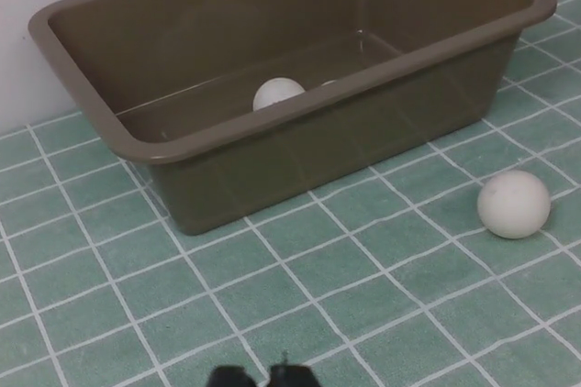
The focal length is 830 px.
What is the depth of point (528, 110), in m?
0.601
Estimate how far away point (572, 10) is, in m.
0.707
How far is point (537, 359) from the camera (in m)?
0.428
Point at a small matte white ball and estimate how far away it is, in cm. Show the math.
Position in the image: (514, 204)
Endpoints: (477, 204), (550, 204)
Apparent size = 550 - 477 = 73 px
True size ≈ 4.0 cm
Distance from the camera = focal length · true size / apparent size = 830 · 4.0 / 73 = 45.5 cm
